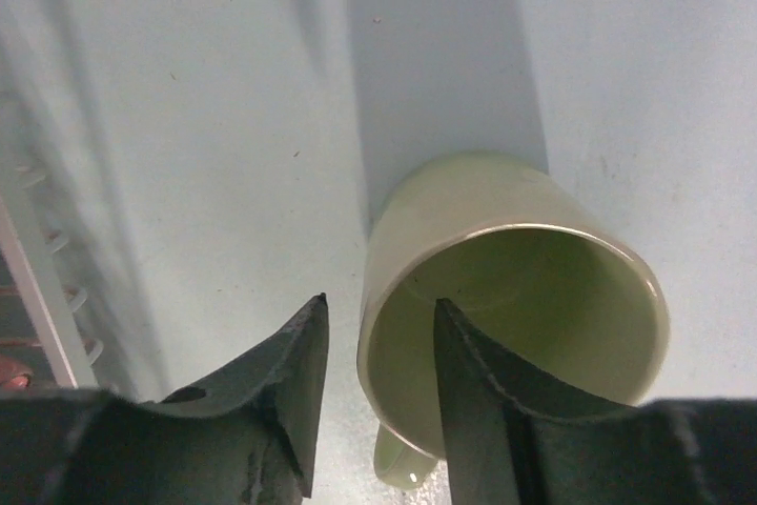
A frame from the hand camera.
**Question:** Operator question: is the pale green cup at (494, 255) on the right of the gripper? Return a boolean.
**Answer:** True

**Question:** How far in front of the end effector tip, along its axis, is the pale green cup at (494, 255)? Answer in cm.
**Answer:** 5 cm

